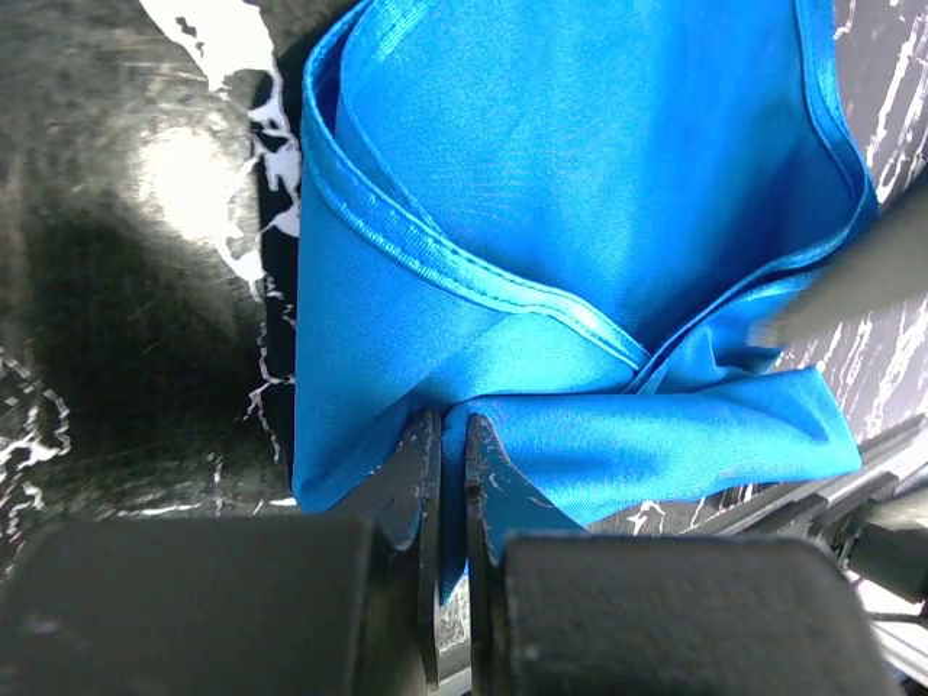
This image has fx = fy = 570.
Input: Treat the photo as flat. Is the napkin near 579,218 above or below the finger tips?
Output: above
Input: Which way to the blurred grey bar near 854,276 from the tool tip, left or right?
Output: right
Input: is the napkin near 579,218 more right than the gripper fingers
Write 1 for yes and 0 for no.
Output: 1
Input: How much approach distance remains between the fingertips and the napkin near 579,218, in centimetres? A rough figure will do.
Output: about 6 centimetres
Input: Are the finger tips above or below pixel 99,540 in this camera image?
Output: above
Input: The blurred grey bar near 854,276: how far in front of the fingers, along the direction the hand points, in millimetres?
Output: about 50 millimetres
